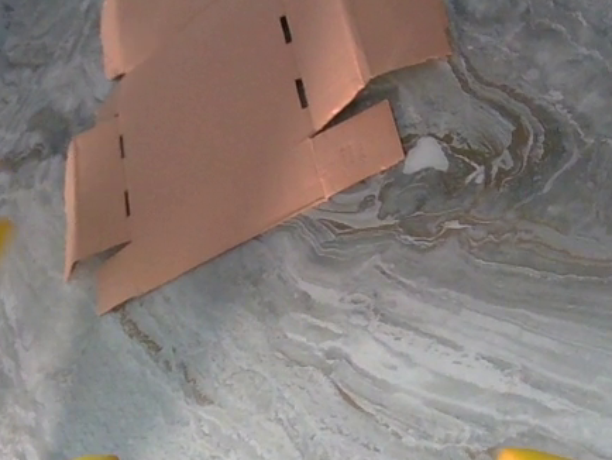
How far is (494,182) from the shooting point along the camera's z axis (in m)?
0.228

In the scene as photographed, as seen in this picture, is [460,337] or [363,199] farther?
[363,199]

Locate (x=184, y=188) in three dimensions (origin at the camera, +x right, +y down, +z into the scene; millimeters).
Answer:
(-77, -26, 349)

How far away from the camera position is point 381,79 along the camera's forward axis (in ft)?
0.922

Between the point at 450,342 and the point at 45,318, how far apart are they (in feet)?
1.026

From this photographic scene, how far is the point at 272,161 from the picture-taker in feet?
1.012

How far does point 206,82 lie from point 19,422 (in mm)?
275

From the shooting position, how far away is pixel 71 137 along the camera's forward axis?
46.2 cm

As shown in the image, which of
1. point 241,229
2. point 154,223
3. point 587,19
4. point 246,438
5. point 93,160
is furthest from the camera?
point 93,160

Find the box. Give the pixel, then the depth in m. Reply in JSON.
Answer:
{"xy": [231, 102], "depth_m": 0.346}

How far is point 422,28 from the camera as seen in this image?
27.5 centimetres

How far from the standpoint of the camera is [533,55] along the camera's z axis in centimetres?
23.5

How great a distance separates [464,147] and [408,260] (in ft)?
0.179

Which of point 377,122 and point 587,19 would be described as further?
point 377,122

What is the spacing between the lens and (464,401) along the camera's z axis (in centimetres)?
20.7

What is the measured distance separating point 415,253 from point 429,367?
1.95 inches

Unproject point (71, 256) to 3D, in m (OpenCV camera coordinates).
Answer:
(-0.161, 0.018, 0.376)

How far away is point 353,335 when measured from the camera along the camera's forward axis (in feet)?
0.803
